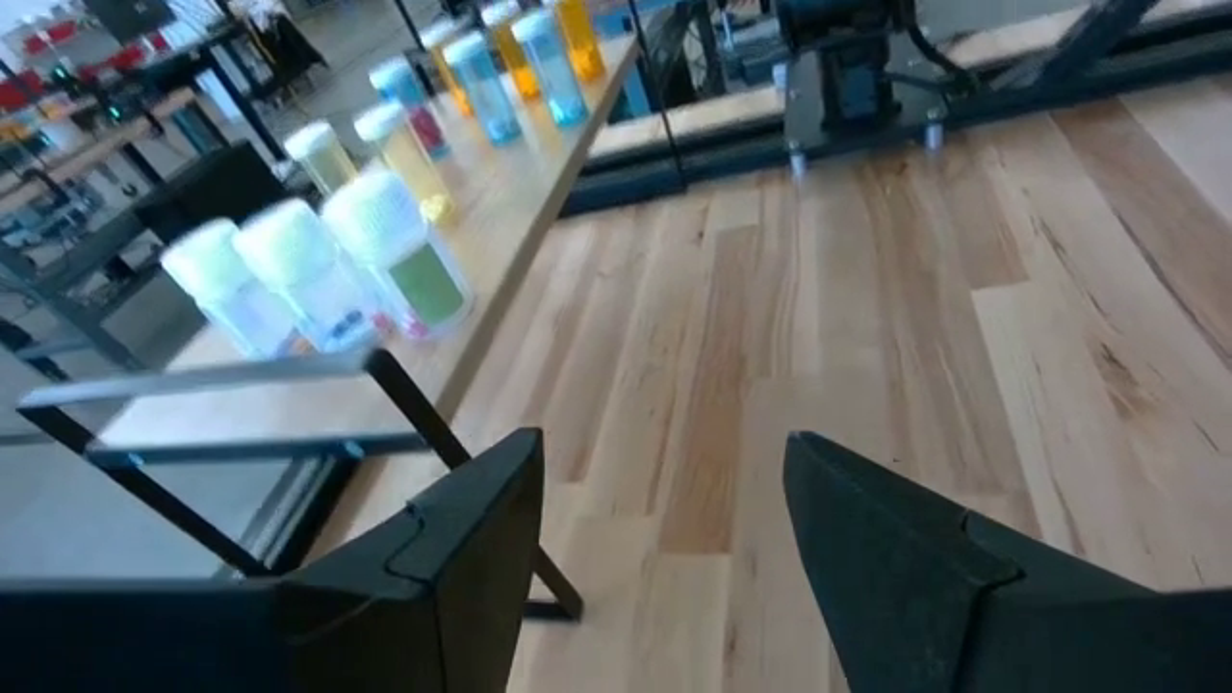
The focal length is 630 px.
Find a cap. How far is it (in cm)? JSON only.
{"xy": [283, 241], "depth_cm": 23.6}
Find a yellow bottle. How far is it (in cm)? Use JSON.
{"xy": [584, 47], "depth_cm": 43.4}
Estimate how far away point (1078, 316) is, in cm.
32.6
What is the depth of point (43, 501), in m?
2.18
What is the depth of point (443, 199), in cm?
33.6
